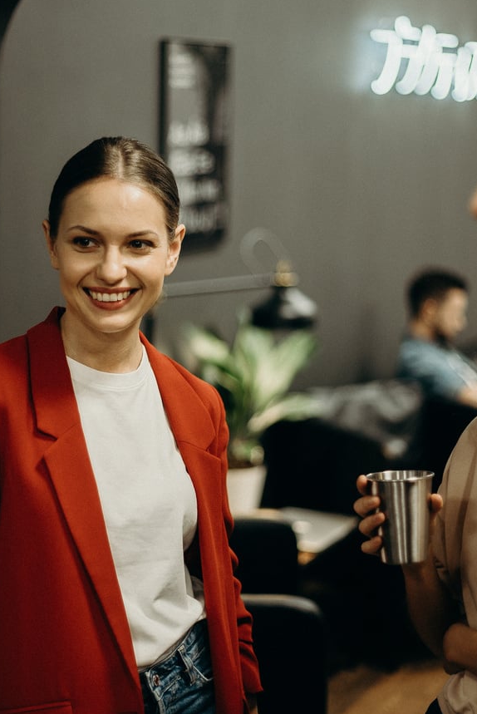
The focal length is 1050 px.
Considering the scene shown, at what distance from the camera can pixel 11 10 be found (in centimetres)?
230

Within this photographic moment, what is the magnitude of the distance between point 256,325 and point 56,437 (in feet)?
10.6

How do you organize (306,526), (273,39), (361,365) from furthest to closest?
(361,365) > (273,39) > (306,526)

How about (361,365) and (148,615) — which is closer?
(148,615)

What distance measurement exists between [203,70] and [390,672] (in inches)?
109

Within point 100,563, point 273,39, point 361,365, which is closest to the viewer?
point 100,563

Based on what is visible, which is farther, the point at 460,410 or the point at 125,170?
the point at 460,410

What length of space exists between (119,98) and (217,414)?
113 inches

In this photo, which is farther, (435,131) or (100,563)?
(435,131)

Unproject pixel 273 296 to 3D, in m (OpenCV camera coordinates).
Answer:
(0.16, -0.27, 4.72)

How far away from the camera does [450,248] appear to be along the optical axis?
22.4 ft

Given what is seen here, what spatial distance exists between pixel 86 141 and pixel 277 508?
195cm

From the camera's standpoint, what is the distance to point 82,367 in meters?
1.62

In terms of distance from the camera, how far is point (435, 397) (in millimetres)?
5118

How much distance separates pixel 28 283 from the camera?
12.8ft

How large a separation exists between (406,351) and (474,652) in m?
3.92

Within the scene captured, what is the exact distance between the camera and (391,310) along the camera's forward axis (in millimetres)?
6371

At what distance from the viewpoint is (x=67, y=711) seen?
4.97 ft

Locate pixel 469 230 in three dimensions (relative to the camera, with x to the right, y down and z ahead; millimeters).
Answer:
(1543, -843, 7013)

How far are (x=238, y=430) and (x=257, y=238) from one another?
124 cm

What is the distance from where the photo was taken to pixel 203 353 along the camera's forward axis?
4500 millimetres

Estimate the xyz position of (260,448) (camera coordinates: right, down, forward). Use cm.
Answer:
(10, 40, 465)

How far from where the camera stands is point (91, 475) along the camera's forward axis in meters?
1.53
